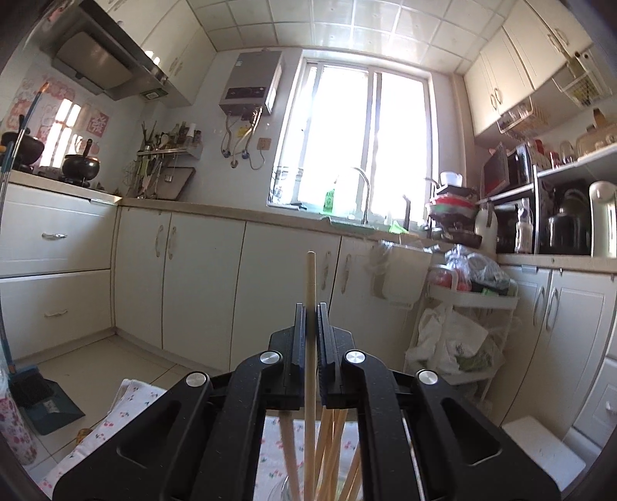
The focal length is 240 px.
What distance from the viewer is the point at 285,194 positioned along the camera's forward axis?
5.064 ft

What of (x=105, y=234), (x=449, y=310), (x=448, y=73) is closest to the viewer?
(x=449, y=310)

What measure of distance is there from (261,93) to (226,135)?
1.248 feet

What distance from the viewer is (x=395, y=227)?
1026 millimetres

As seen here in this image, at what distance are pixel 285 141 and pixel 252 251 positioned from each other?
3.280 feet

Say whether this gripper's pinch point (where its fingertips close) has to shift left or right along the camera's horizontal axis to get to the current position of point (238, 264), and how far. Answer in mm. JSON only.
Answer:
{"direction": "left", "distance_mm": 272}

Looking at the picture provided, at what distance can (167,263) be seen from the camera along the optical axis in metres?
0.933

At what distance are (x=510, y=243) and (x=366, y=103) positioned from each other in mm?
1408

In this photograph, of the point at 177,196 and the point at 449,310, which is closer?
the point at 449,310

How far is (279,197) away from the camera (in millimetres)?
1524

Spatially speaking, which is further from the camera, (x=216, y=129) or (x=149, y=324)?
(x=216, y=129)

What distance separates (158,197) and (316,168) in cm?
108.5

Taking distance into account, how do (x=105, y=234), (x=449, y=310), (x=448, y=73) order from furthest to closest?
(x=448, y=73), (x=105, y=234), (x=449, y=310)

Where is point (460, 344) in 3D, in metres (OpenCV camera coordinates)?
(0.489, 0.298, 0.599)

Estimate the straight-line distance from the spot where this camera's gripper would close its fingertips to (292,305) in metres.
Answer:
0.789

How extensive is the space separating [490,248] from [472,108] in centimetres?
118.4

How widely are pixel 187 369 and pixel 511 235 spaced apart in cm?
177.5

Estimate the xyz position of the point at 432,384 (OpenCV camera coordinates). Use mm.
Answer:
(41, 44, 61)

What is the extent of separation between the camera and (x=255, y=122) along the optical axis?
4.565ft

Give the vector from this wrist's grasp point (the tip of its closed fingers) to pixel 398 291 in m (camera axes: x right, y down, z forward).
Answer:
(0.309, 0.104, 0.620)

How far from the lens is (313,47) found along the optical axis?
145.4cm

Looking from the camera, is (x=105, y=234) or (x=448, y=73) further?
(x=448, y=73)

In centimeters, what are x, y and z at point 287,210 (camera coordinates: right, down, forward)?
(-12.2, -24.6, 146.2)

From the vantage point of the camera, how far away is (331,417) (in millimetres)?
103

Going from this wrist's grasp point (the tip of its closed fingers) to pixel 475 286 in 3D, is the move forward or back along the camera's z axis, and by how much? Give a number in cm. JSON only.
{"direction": "forward", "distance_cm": 50.1}

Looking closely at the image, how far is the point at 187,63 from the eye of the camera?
1.206 metres

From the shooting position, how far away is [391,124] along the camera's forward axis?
5.004ft
